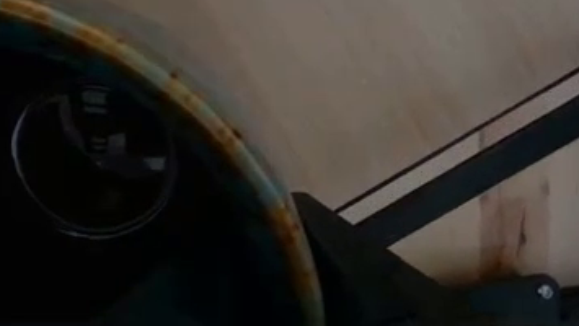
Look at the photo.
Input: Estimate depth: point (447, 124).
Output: The distance from the camera to point (447, 124) comes out to 18.4 cm.
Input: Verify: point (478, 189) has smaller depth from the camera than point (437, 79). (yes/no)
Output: yes
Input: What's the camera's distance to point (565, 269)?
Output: In this image, the depth of point (565, 269) is roughly 38.9 cm.
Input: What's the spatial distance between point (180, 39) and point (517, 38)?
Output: In the real scene, point (180, 39) and point (517, 38) are separated by 11.1 cm, point to point.
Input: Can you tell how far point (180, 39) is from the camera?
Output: Point (180, 39) has a depth from the camera of 16.1 cm.
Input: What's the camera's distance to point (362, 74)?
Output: Seen from the camera, point (362, 74) lies at a depth of 17.5 cm.
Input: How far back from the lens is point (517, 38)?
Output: The estimated depth of point (517, 38) from the camera is 18.1 cm.
